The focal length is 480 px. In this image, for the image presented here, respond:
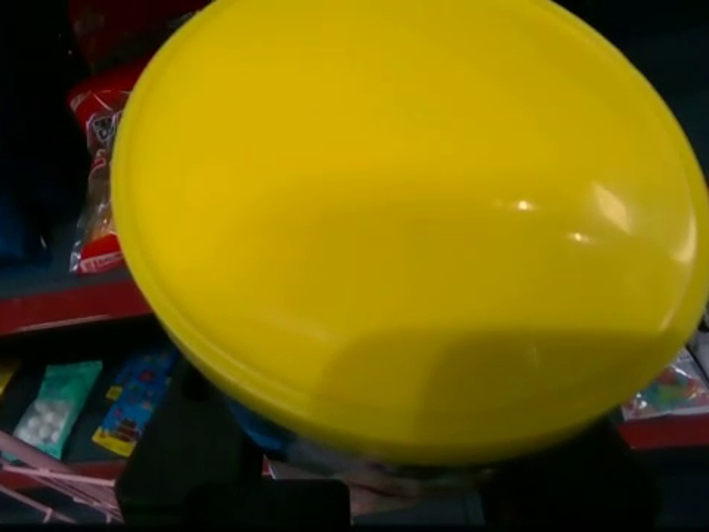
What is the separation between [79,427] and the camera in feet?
2.899

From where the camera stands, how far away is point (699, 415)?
0.680 m

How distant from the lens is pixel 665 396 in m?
0.693

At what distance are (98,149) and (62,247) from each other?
140 mm

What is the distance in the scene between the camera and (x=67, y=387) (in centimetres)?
94.0

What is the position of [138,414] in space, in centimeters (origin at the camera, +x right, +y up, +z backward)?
(-39.3, -27.0, -84.0)

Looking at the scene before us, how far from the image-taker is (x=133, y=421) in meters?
0.831

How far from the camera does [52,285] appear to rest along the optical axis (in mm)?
533

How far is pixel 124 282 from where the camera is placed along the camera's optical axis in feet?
1.648

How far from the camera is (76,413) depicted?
0.904 meters

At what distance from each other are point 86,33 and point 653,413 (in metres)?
0.911

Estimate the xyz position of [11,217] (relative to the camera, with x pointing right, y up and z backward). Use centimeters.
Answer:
(-42.9, 6.0, -57.0)

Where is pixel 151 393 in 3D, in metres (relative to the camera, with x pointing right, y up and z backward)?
(-0.379, -0.239, -0.865)

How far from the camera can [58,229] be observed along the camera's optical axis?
2.026ft

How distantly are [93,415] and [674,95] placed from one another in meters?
1.031

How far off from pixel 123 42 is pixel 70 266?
0.972 ft
